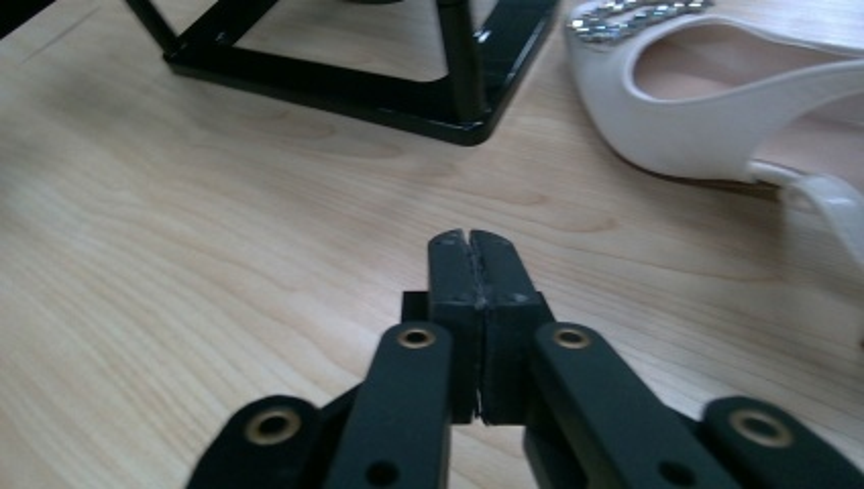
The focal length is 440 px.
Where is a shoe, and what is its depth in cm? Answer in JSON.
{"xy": [724, 100], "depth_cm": 15.0}
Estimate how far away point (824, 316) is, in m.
0.163
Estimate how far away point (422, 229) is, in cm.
21.9
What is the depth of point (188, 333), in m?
0.215
